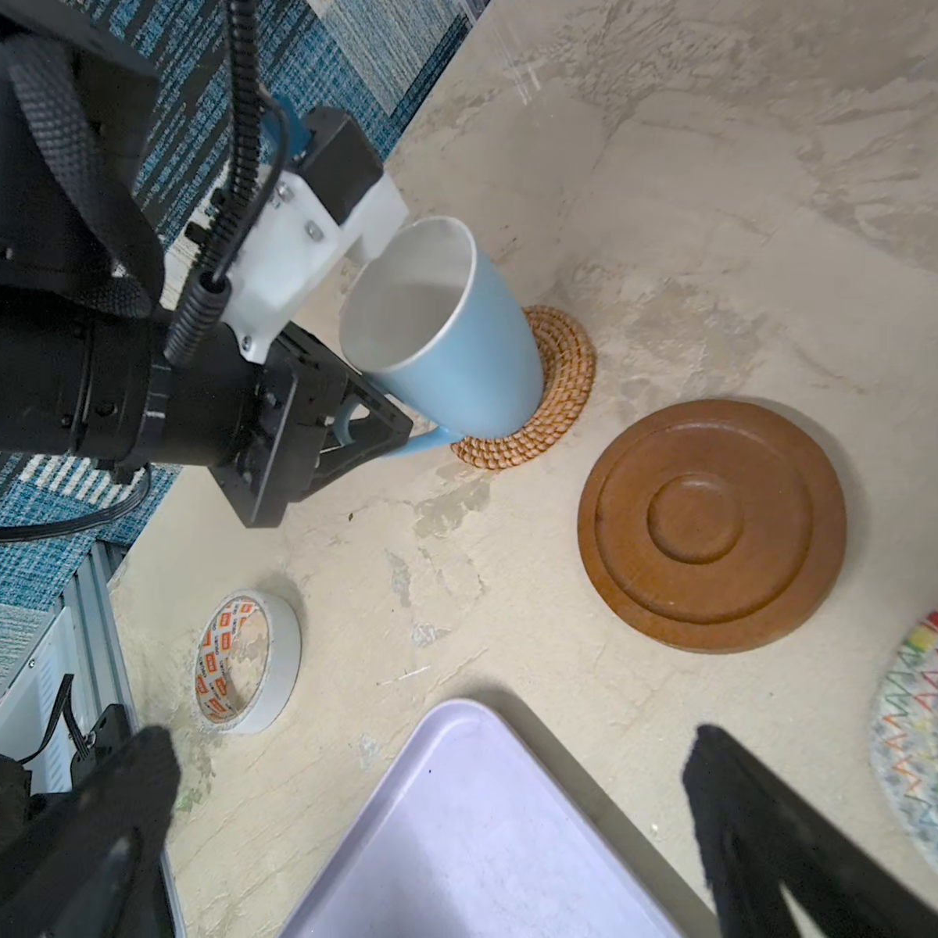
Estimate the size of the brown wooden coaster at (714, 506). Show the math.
Actual span ≈ 10.9 cm
Edges: (712, 400), (712, 652)
Apparent span = 652 - 400 = 252 px
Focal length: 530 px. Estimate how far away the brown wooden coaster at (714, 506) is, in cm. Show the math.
Distance from the camera = focal length * actual span / apparent span = 530 * 10.9 / 252 = 22.9 cm
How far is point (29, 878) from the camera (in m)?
0.063
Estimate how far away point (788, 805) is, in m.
0.074
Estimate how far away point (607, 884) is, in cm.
22.1
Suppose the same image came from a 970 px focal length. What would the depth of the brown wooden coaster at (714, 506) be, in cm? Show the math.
Distance from the camera = focal length * actual span / apparent span = 970 * 10.9 / 252 = 42.0 cm
